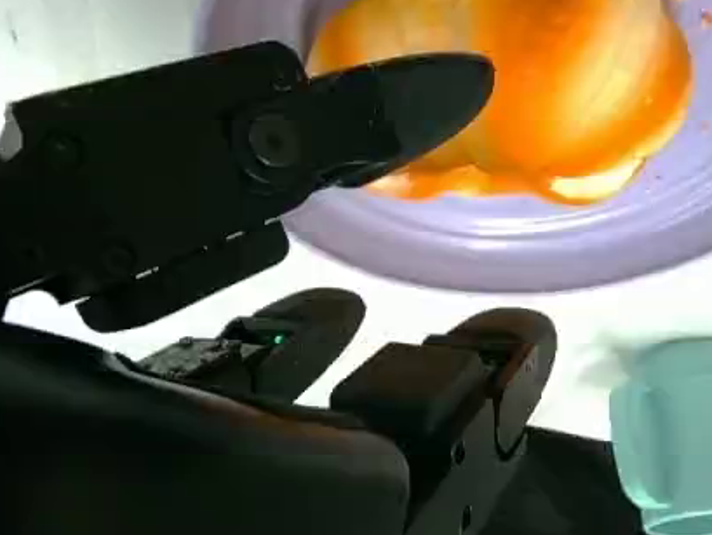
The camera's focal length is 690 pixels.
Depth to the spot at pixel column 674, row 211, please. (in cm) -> 24.9 cm.
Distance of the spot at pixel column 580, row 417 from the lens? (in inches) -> 19.0 in.
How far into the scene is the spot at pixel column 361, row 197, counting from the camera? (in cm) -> 25.3 cm.
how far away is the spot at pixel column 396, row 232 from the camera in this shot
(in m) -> 0.266 m.
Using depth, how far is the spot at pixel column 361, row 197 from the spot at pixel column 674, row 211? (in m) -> 0.119 m.
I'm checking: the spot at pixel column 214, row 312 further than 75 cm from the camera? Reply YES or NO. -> NO.
